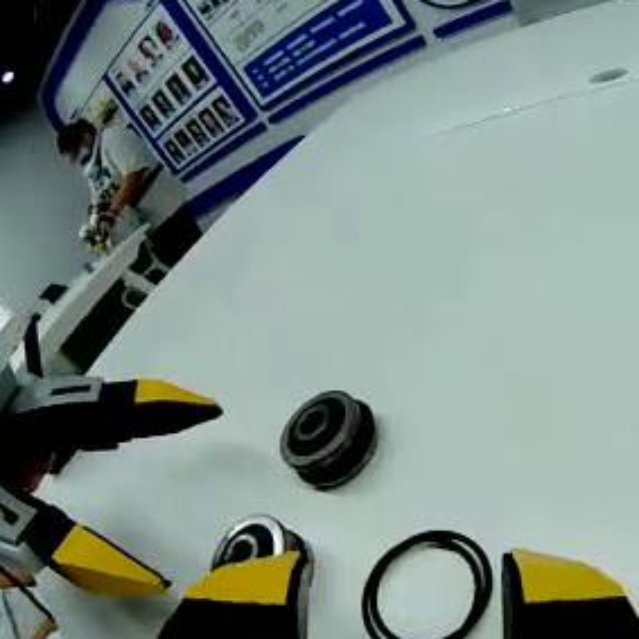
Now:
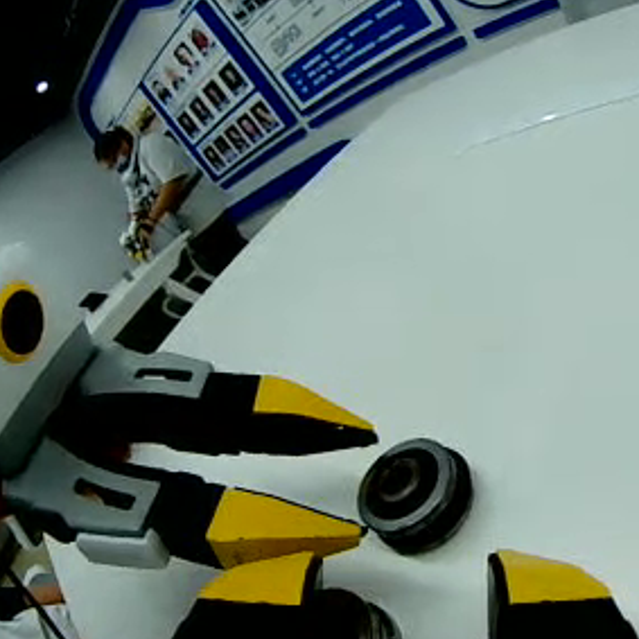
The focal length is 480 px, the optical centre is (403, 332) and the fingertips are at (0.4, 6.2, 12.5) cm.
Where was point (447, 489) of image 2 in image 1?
[351, 430]
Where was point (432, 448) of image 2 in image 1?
[344, 398]
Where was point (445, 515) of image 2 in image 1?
[350, 452]
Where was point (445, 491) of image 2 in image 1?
[349, 431]
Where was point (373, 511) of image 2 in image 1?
[291, 449]
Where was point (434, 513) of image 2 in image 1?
[340, 449]
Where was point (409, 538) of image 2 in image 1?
[319, 470]
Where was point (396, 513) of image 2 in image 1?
[308, 450]
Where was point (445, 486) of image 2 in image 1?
[349, 428]
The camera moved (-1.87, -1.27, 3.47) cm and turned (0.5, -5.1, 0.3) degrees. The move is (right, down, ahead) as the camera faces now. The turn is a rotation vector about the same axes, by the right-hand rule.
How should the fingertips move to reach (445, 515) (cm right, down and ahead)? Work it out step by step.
Same point in image 1: (350, 452)
Lens distortion: too large to triangulate
Estimated depth: about 15.6 cm
Right of the camera: about 1.4 cm
Down from the camera: about 6.3 cm
Offset = (right, down, depth) - fingertips = (1.4, 6.3, 15.6) - (0.4, 6.2, 12.5) = (1.0, 0.1, 3.1) cm
Would closing now pinch that exact spot? no
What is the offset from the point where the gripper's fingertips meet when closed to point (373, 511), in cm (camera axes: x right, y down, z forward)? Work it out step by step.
Same point in image 1: (291, 449)
Lens distortion: small
With the camera's turn undone = (291, 449) rotated by (-0.5, 5.1, -0.3) degrees = (336, 452)
Shift in y = 452 - 511 = -59 px
Pixels from centre = 452 - 332 = 120 px
Depth = (focal length * move down - pixels from centre * move ahead) / shift = (480 * (-1.27) - 120 * 3.47) / (-59) = (-609.6 - 416.4) / (-59) = -1026 / (-59) = 17.4 cm
Right of the camera: about -1.2 cm
Down from the camera: about 6.9 cm
Offset = (right, down, depth) - fingertips = (-1.2, 6.9, 17.4) - (0.4, 6.2, 12.5) = (-1.6, 0.7, 4.9) cm
Would closing now pinch that exact spot? no
